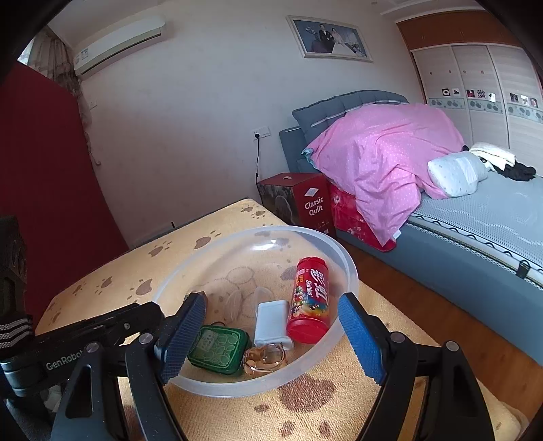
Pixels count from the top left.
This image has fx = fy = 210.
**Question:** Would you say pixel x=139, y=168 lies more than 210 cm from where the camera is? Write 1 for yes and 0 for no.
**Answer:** 0

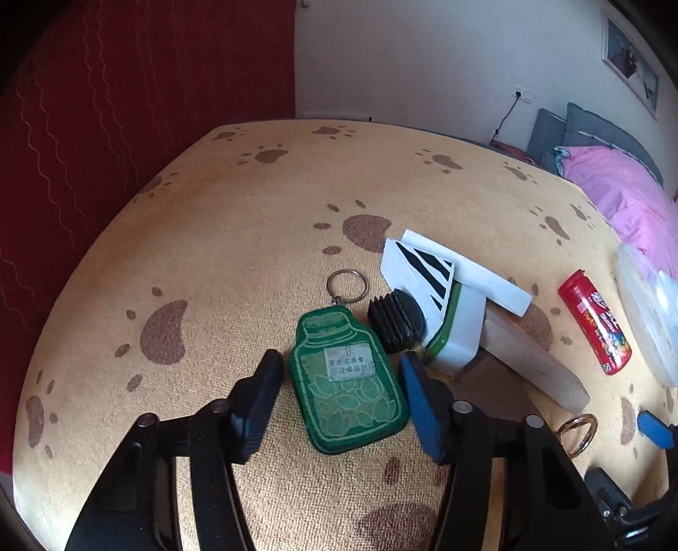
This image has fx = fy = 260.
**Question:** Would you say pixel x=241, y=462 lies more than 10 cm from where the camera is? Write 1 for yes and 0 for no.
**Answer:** 0

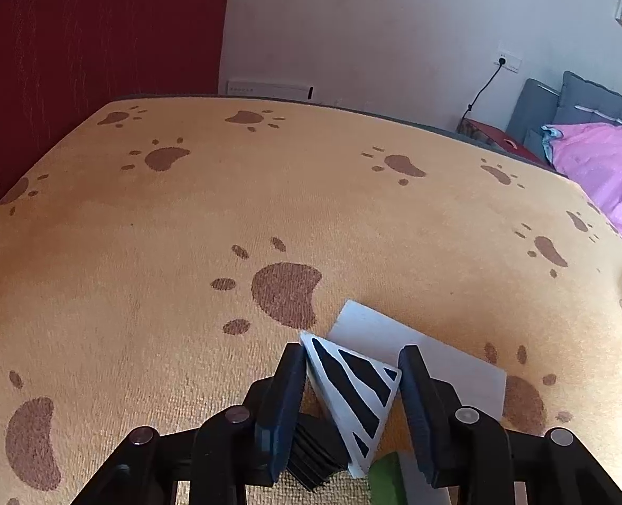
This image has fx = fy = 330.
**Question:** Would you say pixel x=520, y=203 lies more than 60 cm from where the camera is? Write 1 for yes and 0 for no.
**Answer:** 0

